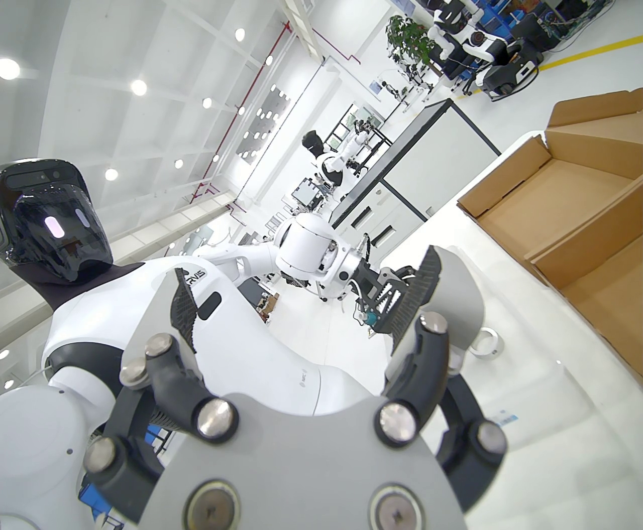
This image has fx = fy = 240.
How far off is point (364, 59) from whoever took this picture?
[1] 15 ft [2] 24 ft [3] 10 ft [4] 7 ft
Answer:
1
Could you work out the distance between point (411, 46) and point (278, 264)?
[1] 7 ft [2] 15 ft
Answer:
2
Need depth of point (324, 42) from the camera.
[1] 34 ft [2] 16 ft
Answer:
2
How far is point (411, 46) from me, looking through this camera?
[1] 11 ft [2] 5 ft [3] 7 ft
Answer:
1
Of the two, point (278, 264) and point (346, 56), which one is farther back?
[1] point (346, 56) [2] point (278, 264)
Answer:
1
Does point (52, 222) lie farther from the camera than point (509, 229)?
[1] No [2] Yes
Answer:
1
